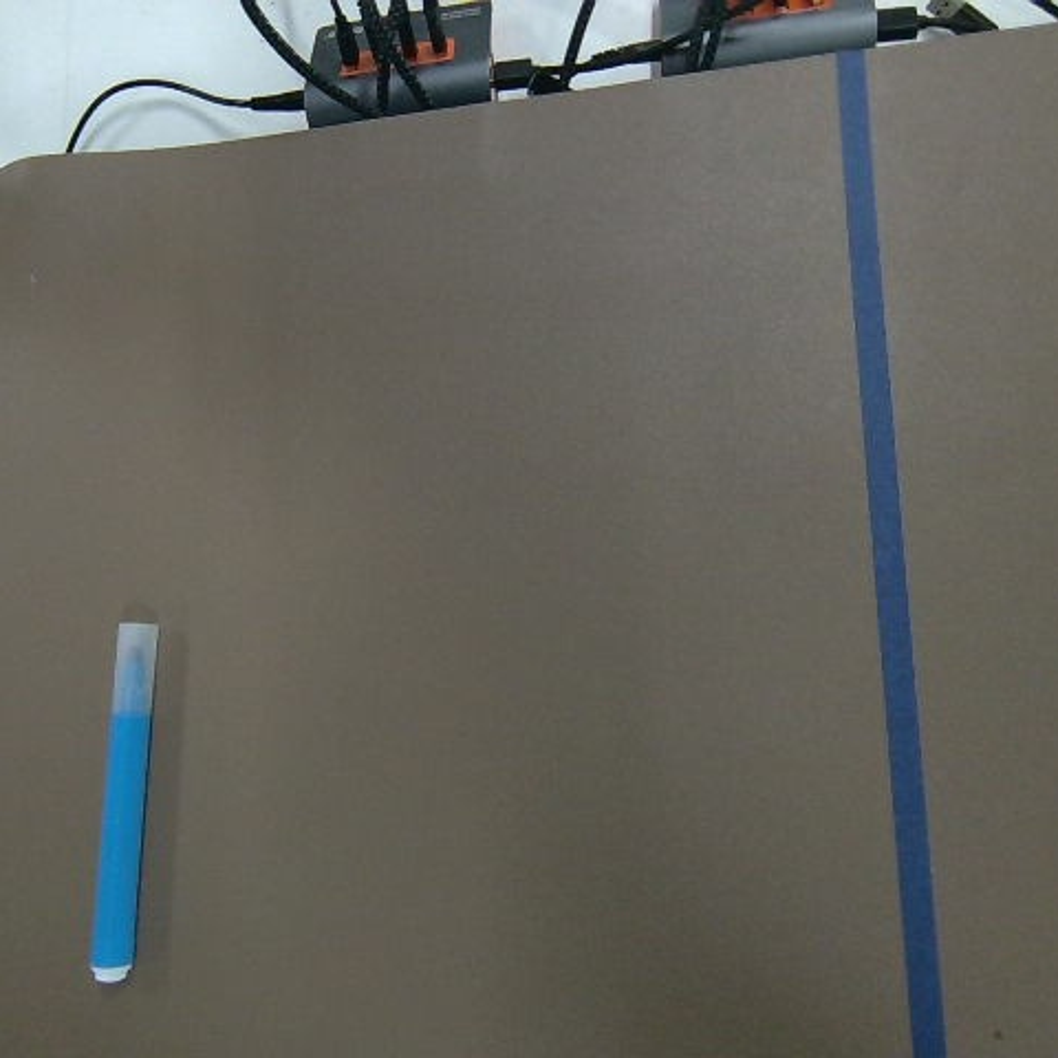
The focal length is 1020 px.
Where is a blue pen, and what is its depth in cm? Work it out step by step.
Location: (124, 805)
Opposite edges: (111, 984), (137, 624)
Size in the image = √((137 − 111)² + (984 − 624)²) = 361 px
True size ≈ 13.3 cm
Depth = focal length × true size / size in the image = 1020 × 13.3 / 361 = 37.6 cm
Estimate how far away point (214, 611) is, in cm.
40.1
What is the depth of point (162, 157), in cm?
43.8
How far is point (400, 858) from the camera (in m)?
0.37
